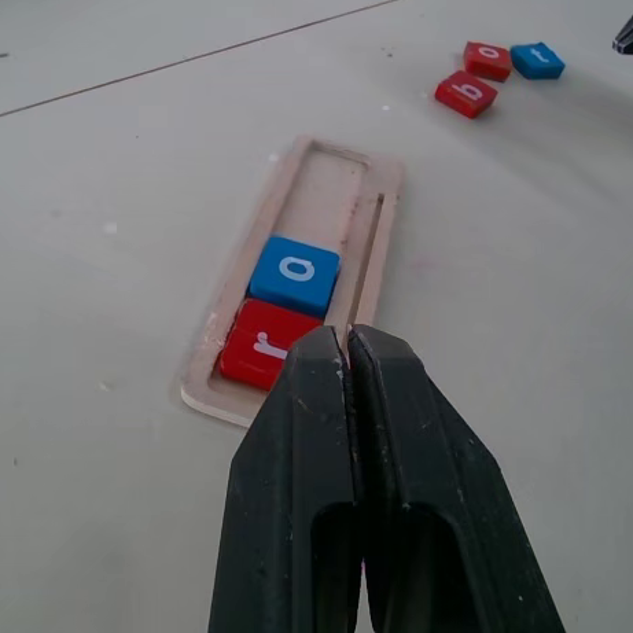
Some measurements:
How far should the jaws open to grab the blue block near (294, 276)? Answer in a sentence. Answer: A gripper closing on the blue block near (294, 276) needs an opening of about 3.2 centimeters.
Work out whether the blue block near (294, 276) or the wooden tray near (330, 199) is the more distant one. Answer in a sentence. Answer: Of the blue block near (294, 276) and the wooden tray near (330, 199), the one farther from the camera is the wooden tray.
